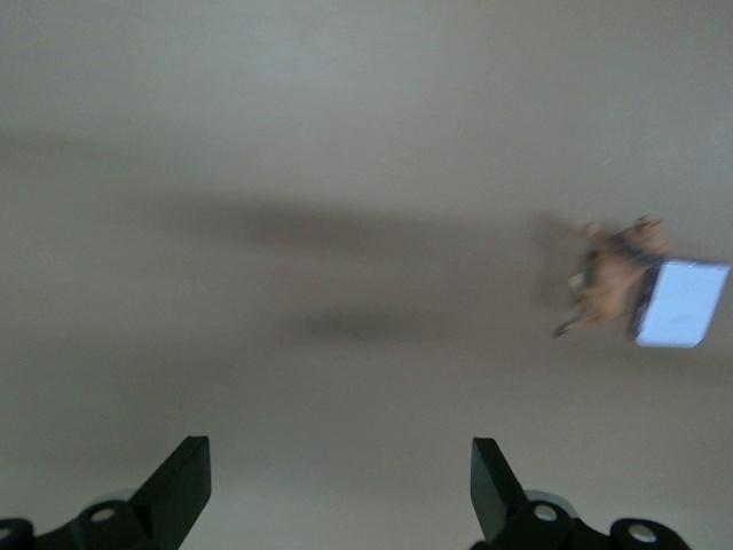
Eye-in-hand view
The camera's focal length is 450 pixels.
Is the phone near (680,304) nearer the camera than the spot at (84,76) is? no
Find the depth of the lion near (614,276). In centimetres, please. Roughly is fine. about 37 cm
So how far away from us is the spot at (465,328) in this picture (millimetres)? about 417 mm
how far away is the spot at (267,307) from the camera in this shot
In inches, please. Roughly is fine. about 15 in
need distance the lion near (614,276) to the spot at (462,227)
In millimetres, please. about 134 mm
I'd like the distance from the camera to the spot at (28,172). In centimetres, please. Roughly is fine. about 33 cm
